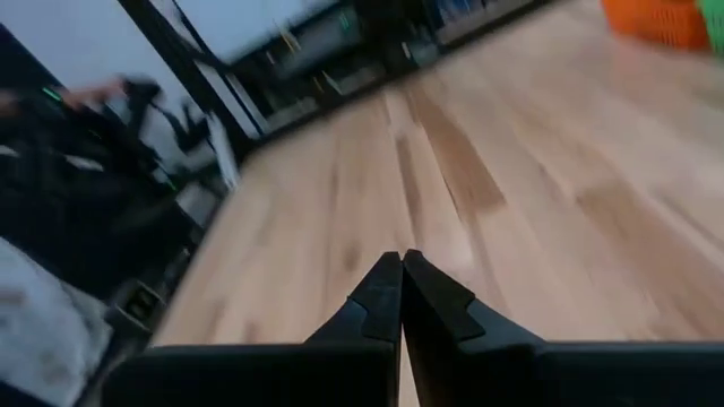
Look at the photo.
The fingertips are 14cm off the table.
